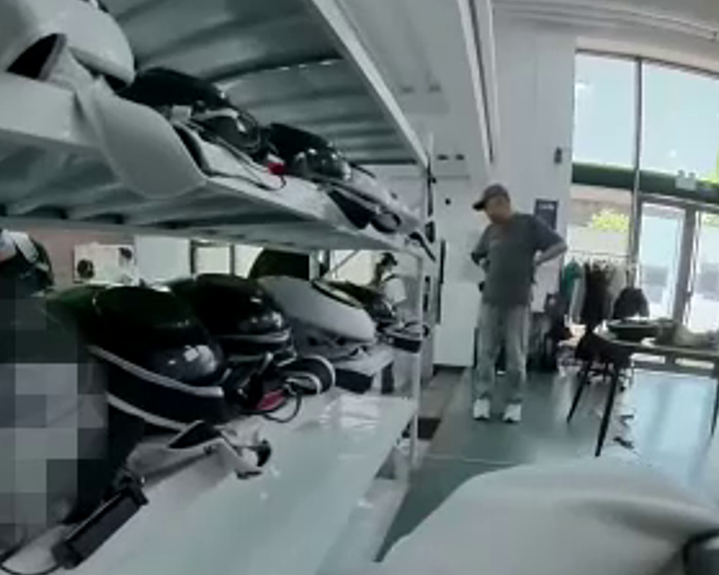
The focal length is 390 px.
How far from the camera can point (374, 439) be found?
1.496 meters

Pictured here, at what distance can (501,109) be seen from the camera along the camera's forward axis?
462.1 cm

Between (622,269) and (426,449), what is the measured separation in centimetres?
354.6

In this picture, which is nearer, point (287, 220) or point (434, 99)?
point (287, 220)

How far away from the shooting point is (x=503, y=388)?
2.625 meters

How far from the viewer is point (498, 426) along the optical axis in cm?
245.4

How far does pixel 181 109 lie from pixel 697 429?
11.557 ft

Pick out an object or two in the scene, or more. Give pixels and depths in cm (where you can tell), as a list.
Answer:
- pillow [555,514]
- person [506,300]: 251.4 cm

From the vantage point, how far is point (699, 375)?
12.494 ft

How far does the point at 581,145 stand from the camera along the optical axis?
4520 mm

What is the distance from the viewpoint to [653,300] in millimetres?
4169

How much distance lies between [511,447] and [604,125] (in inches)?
176.04

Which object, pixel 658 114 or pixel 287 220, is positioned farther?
pixel 658 114

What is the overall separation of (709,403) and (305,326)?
4.090m

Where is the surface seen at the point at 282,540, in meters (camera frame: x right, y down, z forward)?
(-0.224, 0.622, 0.854)

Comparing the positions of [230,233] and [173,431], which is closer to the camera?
[173,431]

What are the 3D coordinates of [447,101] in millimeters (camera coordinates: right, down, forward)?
(590, -1388, 2834)

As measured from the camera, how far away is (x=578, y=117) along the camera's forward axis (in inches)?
178.44
